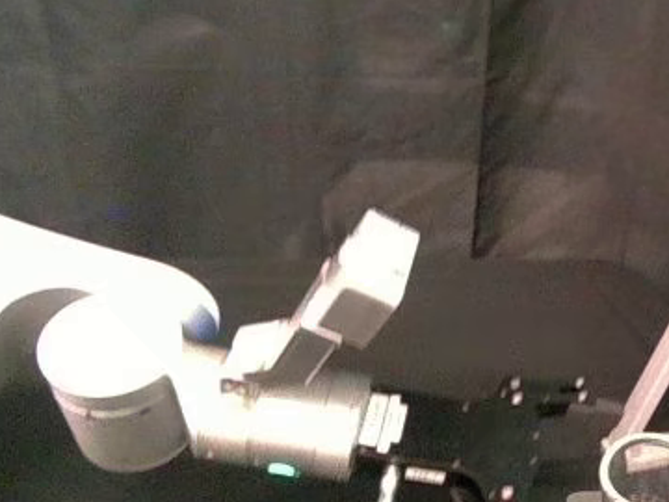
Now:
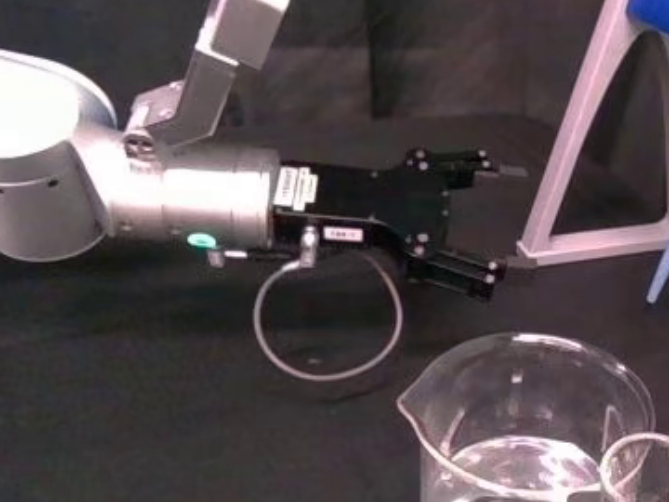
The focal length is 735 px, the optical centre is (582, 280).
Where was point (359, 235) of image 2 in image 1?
[442, 476]
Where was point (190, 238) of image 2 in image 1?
[270, 467]
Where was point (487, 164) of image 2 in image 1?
[584, 396]
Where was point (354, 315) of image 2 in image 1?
out of view
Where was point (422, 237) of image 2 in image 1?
[506, 491]
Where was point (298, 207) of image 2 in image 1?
[382, 447]
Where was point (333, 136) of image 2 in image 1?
[427, 277]
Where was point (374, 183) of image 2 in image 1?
[464, 417]
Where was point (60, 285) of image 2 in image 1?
hidden
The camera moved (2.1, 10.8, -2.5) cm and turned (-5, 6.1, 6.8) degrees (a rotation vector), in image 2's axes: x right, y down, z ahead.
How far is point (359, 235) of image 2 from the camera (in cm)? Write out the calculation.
In image 1: (442, 476)
Lens distortion: small
Corrected for the turn = (442, 476) rotated by (5, -6.1, -6.8) degrees = (384, 432)
Shift in y = 432 - 235 = 197 px
Pixels from centre = 432 - 280 = 152 px
Depth = (focal length * move down - pixels from centre * move ahead) / shift = (735 * 10.8 - 152 * (-2.5)) / 197 = (7938 - (-380)) / 197 = 8318 / 197 = 42.2 cm
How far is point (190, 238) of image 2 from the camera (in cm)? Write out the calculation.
In image 1: (270, 467)
Lens distortion: small
Corrected for the turn = (270, 467) rotated by (5, -6.1, -6.8) degrees = (203, 449)
Shift in y = 449 - 238 = 211 px
Pixels from centre = 449 - 280 = 169 px
Depth = (focal length * move down - pixels from centre * move ahead) / shift = (735 * 10.8 - 169 * (-2.5)) / 211 = (7938 - (-422.5)) / 211 = 8360.5 / 211 = 39.6 cm
